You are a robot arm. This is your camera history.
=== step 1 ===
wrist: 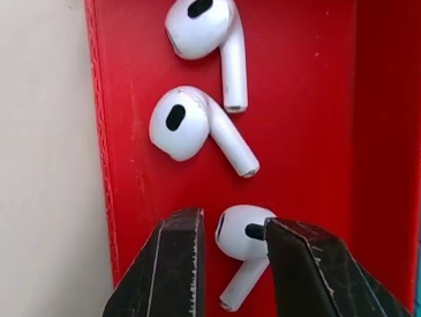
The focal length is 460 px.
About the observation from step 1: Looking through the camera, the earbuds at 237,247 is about 120 millimetres away.
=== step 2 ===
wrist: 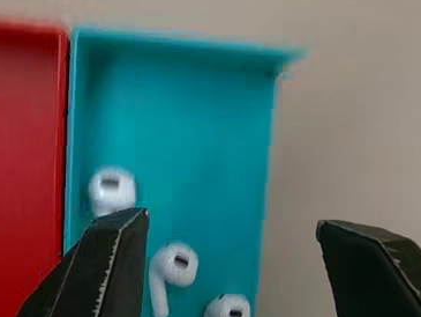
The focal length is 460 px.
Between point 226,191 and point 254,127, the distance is 26 millimetres.
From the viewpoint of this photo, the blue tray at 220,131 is 172 millimetres away.
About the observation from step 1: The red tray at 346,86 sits 128 millimetres from the camera.
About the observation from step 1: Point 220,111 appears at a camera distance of 120 millimetres.
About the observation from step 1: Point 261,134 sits 126 millimetres from the camera.
